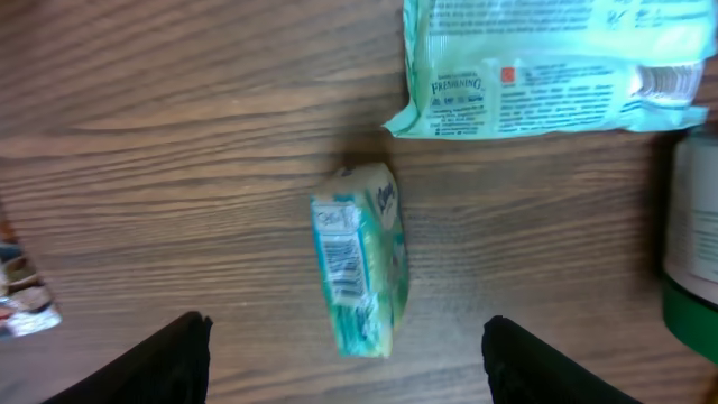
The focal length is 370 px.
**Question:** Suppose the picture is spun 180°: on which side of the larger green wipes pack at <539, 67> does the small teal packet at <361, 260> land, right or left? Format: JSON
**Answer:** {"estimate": "right"}

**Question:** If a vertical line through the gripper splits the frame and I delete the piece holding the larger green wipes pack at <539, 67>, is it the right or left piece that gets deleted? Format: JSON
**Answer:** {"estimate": "right"}

